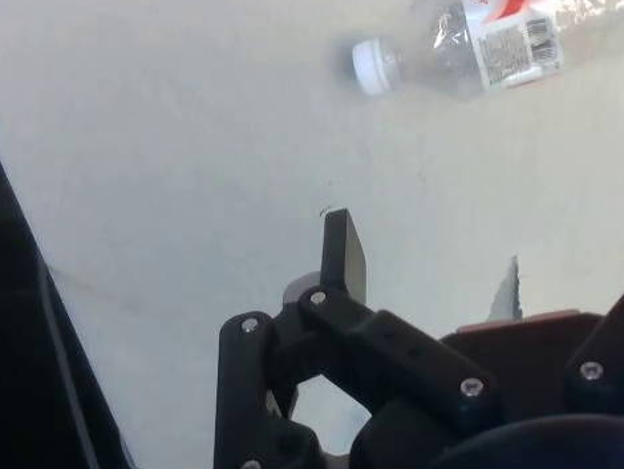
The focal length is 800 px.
(1) Measure the width of the white cap at (375,73) from the image.
[A] 1.1 centimetres
[B] 2.3 centimetres
[C] 0.5 centimetres
[D] 4.7 centimetres
Solution: [B]
